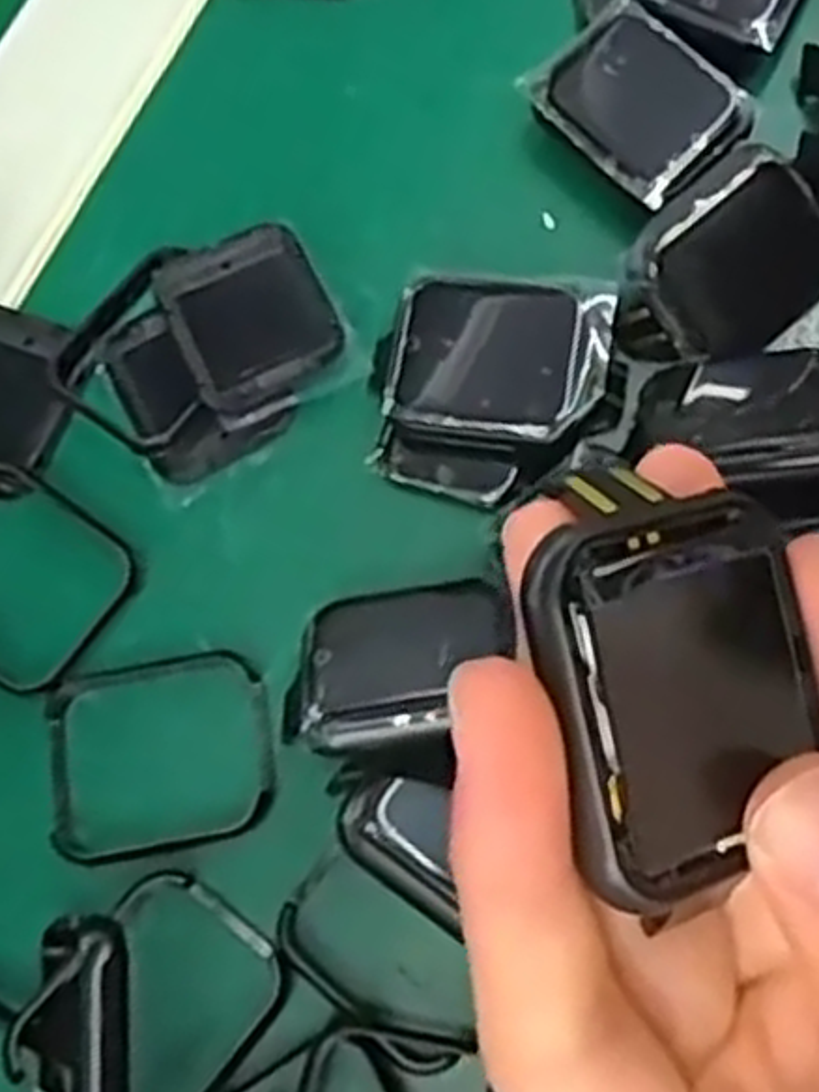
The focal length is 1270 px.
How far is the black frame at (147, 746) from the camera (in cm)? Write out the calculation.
Edge pixels: (50, 757), (272, 757)
True size ~ 4.5 cm
Size in the image = 272 - 50 = 222 px
Distance = focal length * true size / size in the image = 1270 * 4.5 / 222 = 25.7 cm
